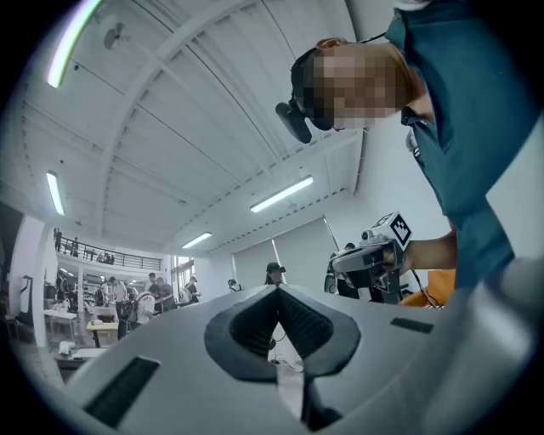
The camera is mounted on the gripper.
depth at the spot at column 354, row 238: 2.94 m
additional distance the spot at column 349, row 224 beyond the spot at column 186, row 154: 1.70 m
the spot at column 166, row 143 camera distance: 1.11 m
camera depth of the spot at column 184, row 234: 3.07 m
